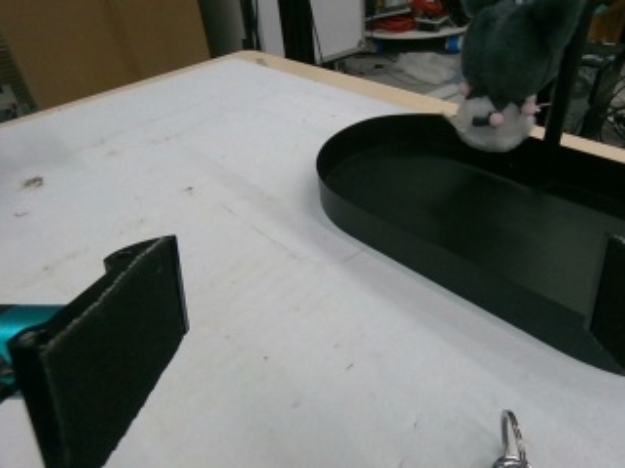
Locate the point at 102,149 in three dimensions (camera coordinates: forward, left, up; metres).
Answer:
(0.449, 0.215, 0.087)

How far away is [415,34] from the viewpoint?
2688 mm

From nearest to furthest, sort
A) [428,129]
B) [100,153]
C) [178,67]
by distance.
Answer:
1. [428,129]
2. [100,153]
3. [178,67]

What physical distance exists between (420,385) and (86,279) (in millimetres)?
224

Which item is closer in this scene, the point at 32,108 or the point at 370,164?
the point at 370,164

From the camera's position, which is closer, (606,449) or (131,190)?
(606,449)

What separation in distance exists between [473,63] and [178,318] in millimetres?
257

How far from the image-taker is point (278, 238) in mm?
304

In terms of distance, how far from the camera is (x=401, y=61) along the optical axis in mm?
2632

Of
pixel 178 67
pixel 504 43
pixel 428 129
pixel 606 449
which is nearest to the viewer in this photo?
pixel 606 449

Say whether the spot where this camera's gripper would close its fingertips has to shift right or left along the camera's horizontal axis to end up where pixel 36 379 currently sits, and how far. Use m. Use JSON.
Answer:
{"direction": "left", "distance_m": 0.050}

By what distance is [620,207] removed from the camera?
285 mm

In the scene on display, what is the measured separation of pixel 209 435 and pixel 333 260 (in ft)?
0.419

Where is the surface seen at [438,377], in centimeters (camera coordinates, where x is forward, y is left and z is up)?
(20.4, -6.2, -7.1)

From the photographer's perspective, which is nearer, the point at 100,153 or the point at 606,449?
the point at 606,449

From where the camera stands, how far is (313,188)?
352 mm

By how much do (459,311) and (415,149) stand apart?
0.187 metres

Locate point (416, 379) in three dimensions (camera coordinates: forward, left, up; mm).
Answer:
(205, -52, -72)

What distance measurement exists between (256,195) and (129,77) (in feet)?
5.950

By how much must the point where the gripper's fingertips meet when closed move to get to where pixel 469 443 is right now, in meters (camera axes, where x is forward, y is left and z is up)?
(0.067, -0.052, -0.083)

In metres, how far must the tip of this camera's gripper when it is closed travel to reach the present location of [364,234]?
0.173

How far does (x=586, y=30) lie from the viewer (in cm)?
24.4

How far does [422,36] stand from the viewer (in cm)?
266.2

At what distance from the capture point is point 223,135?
44.9cm

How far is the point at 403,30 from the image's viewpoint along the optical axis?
2.754m

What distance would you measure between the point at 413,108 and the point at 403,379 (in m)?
0.349

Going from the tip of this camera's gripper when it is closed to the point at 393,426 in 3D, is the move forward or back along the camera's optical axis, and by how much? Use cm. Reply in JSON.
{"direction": "forward", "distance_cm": 7.7}
